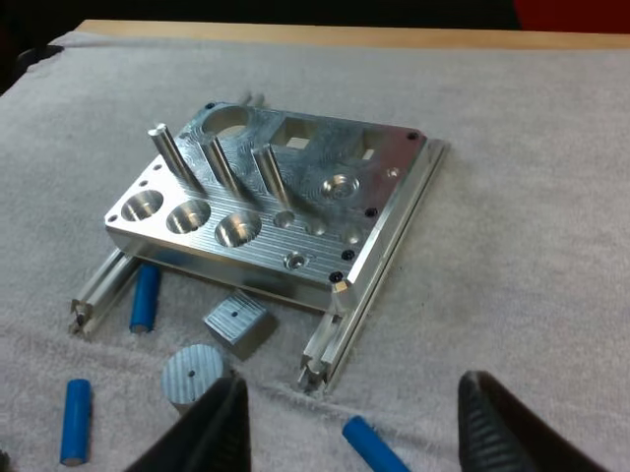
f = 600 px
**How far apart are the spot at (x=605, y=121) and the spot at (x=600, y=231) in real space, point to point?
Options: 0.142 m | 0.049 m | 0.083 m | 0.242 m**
0.142 m

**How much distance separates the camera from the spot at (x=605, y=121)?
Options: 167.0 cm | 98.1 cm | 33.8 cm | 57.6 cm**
57.6 cm

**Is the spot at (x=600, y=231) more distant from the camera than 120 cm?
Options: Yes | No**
No

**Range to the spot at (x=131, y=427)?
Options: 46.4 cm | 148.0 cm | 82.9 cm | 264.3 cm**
46.4 cm

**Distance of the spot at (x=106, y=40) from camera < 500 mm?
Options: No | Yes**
No

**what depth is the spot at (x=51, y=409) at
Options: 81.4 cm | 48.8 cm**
48.8 cm

